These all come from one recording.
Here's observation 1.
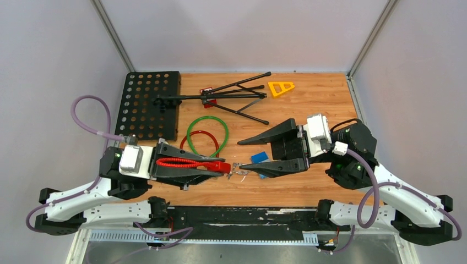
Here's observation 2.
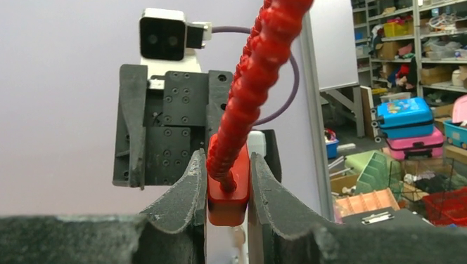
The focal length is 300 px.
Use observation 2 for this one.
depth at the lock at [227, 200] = 11cm
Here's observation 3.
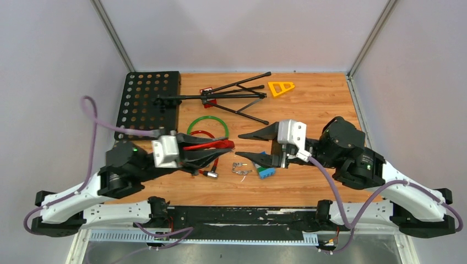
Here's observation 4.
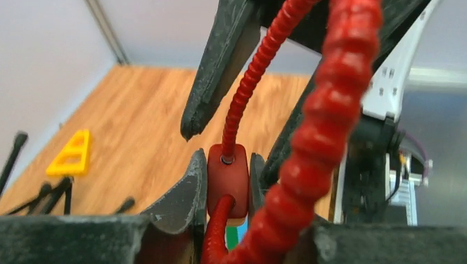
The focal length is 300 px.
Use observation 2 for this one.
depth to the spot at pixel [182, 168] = 25cm
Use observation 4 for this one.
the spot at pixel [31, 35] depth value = 73cm
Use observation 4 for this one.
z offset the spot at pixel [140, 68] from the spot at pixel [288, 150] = 83cm
